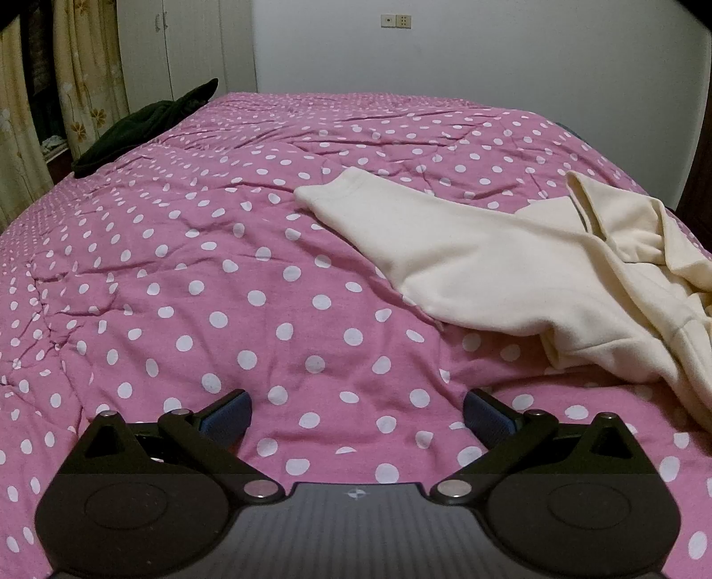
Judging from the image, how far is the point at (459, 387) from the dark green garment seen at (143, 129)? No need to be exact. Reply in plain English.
That's roughly 43 inches.
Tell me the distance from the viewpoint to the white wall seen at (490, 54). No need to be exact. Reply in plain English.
Close to 55 inches.
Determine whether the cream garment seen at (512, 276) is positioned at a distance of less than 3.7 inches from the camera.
No
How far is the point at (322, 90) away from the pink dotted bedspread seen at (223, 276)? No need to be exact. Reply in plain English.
Approximately 83 inches.
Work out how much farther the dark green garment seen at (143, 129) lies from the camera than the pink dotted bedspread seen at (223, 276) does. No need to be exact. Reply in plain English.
22 inches.
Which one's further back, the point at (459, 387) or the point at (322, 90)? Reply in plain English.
The point at (322, 90), it's more distant.
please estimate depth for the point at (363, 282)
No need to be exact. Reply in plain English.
The point at (363, 282) sits about 7 inches away.
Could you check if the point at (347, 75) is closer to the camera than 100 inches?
Yes
